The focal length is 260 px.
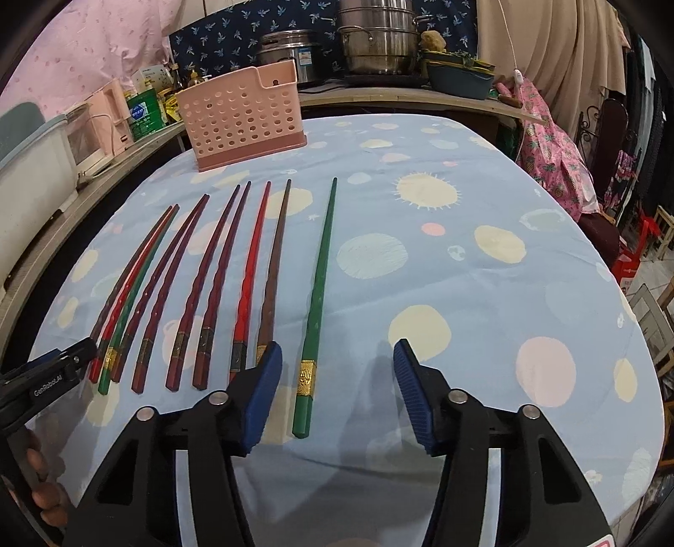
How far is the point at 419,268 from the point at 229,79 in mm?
358

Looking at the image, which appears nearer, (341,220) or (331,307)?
(331,307)

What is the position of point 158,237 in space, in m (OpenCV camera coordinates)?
(-0.202, -0.050, 0.240)

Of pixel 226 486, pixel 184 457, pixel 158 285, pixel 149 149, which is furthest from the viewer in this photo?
pixel 149 149

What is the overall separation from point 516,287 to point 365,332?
10.9 cm

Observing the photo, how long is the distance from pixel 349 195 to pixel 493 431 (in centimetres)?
22.5

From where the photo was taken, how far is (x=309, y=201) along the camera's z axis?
0.24m

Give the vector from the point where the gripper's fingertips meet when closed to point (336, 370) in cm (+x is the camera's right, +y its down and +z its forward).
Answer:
(-0.2, 0.9, 0.1)

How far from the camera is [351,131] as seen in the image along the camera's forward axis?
0.39 metres

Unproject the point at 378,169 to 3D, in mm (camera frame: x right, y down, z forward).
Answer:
(44, -128, 274)

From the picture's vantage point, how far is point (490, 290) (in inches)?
5.94

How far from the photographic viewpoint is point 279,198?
251 mm

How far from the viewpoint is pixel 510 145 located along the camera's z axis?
68.2 centimetres

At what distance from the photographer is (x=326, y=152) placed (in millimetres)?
327

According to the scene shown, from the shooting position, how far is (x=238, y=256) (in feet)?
0.65

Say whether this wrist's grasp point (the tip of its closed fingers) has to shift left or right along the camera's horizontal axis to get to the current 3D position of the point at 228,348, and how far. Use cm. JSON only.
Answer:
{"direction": "left", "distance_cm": 6.8}

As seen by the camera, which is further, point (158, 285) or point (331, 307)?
point (158, 285)

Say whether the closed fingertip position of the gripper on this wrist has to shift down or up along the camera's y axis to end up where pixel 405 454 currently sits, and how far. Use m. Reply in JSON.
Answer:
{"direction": "down", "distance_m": 0.042}

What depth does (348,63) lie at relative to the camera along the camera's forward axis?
0.67 meters

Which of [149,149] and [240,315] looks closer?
[240,315]

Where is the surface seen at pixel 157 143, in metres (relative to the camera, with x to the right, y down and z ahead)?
(-0.415, -0.318, 0.425)

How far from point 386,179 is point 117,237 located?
0.36 meters

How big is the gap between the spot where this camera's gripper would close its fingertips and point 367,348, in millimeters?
16

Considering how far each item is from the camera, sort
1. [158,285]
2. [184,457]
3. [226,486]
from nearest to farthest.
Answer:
[226,486] → [184,457] → [158,285]

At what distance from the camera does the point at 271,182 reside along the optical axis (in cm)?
27.9

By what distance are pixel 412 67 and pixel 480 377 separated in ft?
3.22

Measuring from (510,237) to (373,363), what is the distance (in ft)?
0.52
